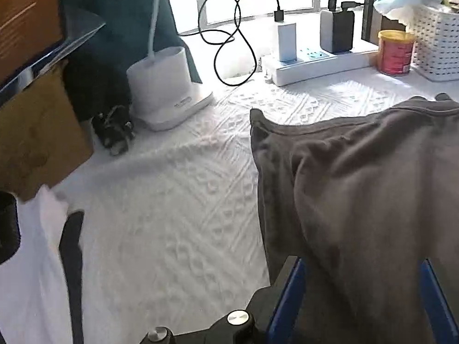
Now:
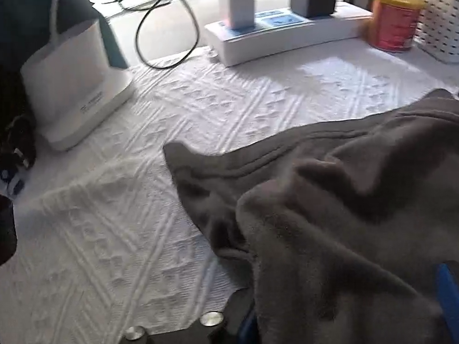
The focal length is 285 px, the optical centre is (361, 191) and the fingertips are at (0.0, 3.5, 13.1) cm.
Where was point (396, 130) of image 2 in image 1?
[386, 118]
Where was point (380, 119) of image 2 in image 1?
[376, 114]
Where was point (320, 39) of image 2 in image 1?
[342, 68]
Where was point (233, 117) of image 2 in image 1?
[286, 115]
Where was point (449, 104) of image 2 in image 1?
[423, 103]
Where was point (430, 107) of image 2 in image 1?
[409, 104]
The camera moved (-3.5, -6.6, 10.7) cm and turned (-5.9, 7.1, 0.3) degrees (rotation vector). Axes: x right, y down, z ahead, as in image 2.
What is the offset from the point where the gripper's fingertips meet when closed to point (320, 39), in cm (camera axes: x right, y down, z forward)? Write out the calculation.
Match in image 1: (342, 68)
Lens distortion: too large to triangulate
Estimated depth ≈ 26.8 cm
Right of the camera ≈ -4.4 cm
Down from the camera ≈ -16.1 cm
From the fingertips = (right, down, depth) − fingertips = (-4.4, -16.1, 26.8) − (0.0, 3.5, 13.1) = (-4.4, -19.6, 13.7) cm
Would closing now pinch that exact spot? no
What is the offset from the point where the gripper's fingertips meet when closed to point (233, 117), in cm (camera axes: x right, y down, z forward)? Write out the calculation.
Match in image 1: (286, 115)
Lens distortion: large, but it mostly cancels out here
Corrected for the turn = (286, 115) rotated by (5.9, -7.1, -0.3) degrees = (243, 79)
Shift in y = 79 − 117 = -38 px
Pixels from centre = 79 − 191 = -112 px
Depth = (focal length × move down − pixels from centre × move ahead) ÷ shift = (285 × (-6.6) − (-112) × 10.7) ÷ (-38) = (-1881 − (-1198.4)) ÷ (-38) = -682.6 ÷ (-38) = 18.0 cm
Right of the camera ≈ -8.9 cm
Down from the camera ≈ -5.2 cm
From the fingertips = (right, down, depth) − fingertips = (-8.9, -5.2, 18.0) − (0.0, 3.5, 13.1) = (-8.9, -8.7, 4.9) cm
Would closing now pinch that exact spot? no
